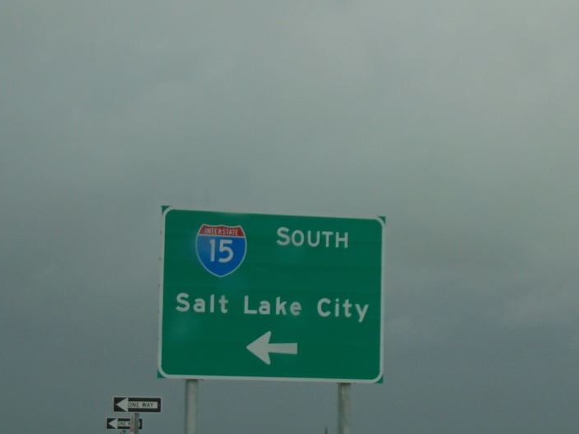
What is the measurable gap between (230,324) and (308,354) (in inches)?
34.6

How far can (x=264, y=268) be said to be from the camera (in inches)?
466

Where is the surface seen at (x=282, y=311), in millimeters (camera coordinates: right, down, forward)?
(-73, 979, 11803)

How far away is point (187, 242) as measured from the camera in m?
11.7

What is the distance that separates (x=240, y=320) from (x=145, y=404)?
640 inches

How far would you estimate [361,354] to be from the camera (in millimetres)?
11856

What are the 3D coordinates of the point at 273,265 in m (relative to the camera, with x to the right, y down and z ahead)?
(-0.17, 0.51, 11.84)

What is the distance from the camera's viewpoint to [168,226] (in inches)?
461

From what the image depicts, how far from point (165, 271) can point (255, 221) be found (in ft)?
3.52

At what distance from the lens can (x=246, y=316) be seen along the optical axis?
1171 cm

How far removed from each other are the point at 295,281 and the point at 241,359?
994 mm

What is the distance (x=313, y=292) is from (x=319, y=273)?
0.21 meters

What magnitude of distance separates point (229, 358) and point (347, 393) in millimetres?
1276

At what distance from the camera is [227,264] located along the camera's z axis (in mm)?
11753

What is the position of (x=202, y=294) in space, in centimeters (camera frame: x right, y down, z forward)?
(-88, 79, 1165)

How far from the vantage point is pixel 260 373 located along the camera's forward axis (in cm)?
1167

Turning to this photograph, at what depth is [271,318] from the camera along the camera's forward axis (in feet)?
38.6

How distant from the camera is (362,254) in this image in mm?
12049
